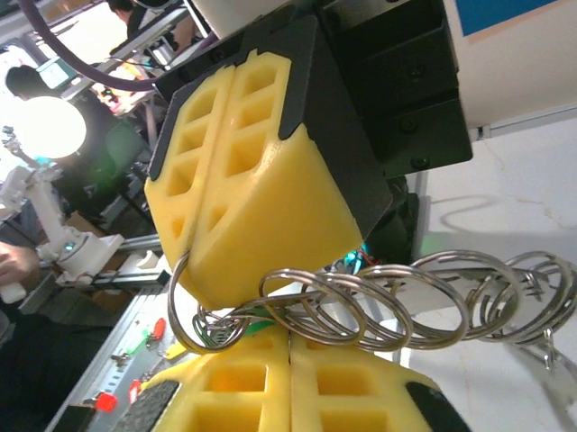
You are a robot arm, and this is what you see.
What depth does the camera see the key located at x=260, y=328 at in mm? Leave out the unit. 86
Identify whichever of the spot at pixel x=106, y=302 and the spot at pixel x=26, y=375 lies farther from the camera. spot at pixel x=106, y=302
The spot at pixel x=73, y=370 — depth in mm? Leave out the unit. 744
Depth estimate for the spot at pixel x=251, y=281, please. Use mm. Leave out the unit. 74
I'd like to know the distance between the key located at x=260, y=328 and the spot at pixel x=106, y=302. Use mm. Leave out the unit. 2531
Between the spot at pixel x=298, y=417 and the spot at pixel x=569, y=106, how much farther out is the latter in mm? Leave out the unit. 473
